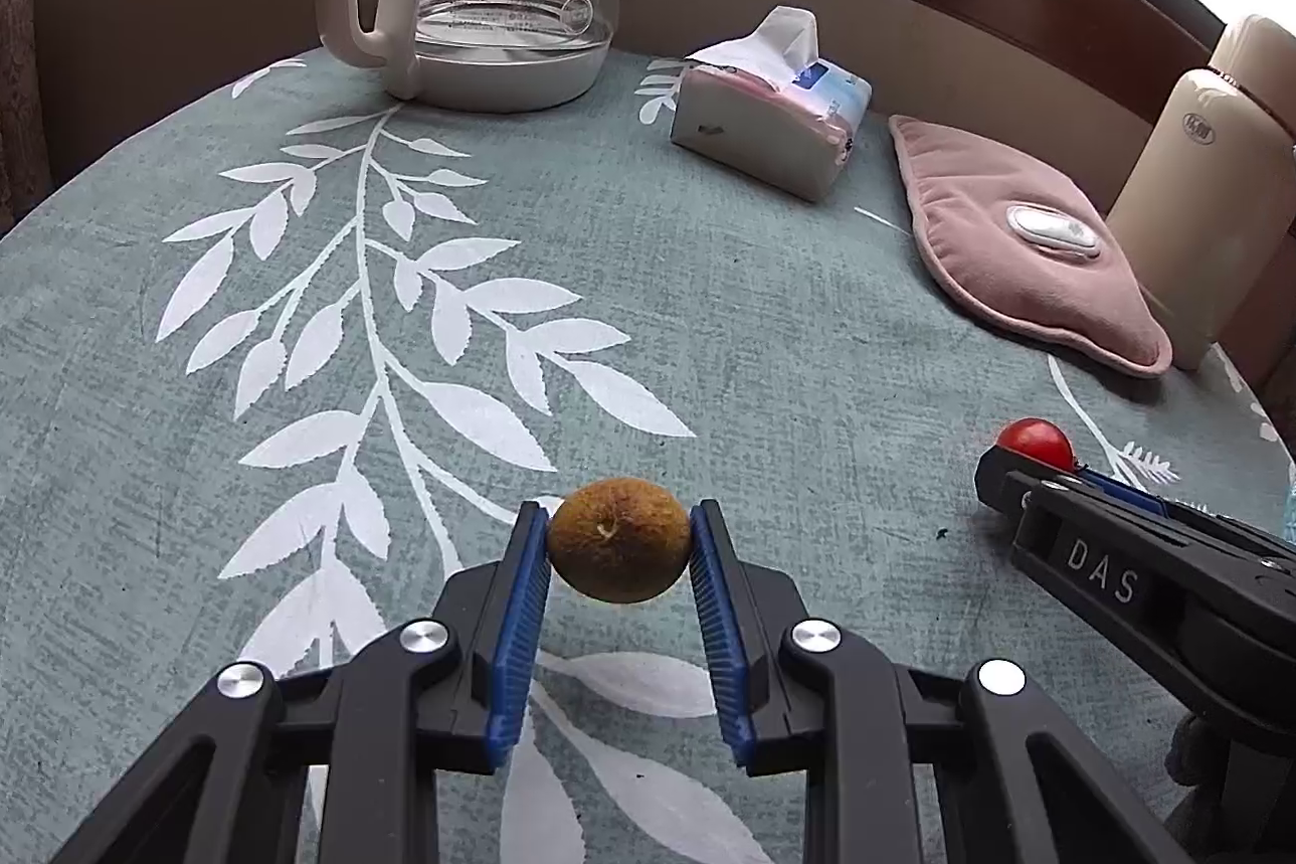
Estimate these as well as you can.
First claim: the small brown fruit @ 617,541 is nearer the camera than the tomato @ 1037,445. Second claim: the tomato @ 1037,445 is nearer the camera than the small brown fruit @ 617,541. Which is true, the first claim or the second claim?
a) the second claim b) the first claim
b)

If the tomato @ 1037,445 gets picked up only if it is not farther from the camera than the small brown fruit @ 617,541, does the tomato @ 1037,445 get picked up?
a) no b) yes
a)

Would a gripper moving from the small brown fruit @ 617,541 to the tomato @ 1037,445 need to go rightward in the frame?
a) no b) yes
b)

